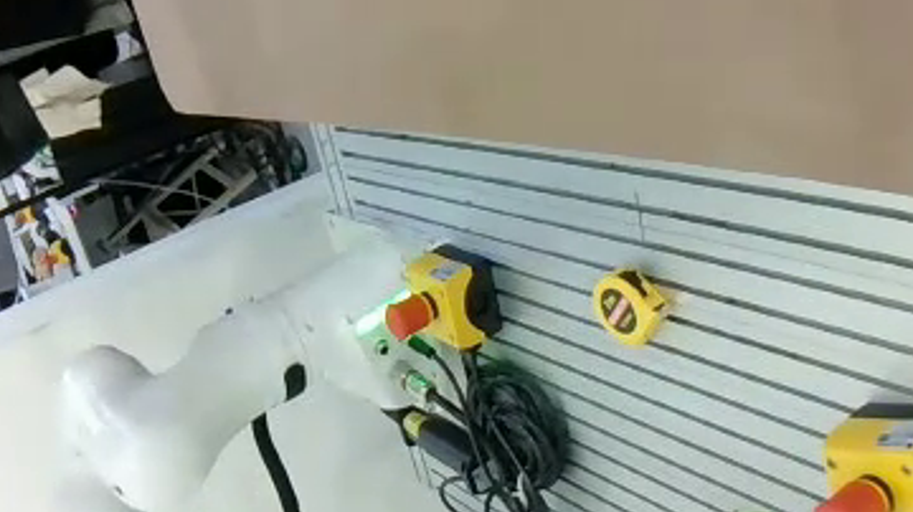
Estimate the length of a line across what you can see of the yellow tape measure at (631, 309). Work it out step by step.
Actual span ≈ 5.7 cm
Endpoints: (602, 280), (652, 330)
Span in pixels = √((652 − 602)² + (330 − 280)²) = 71 px
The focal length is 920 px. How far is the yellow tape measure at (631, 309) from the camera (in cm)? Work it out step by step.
Distance from the camera = focal length × actual span / span in pixels = 920 × 5.7 / 71 = 73.9 cm
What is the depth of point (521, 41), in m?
0.495
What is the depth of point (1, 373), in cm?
172.2
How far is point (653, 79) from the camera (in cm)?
43.0
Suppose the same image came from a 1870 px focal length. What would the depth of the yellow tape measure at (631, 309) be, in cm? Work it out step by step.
Distance from the camera = focal length × actual span / span in pixels = 1870 × 5.7 / 71 = 150.1 cm
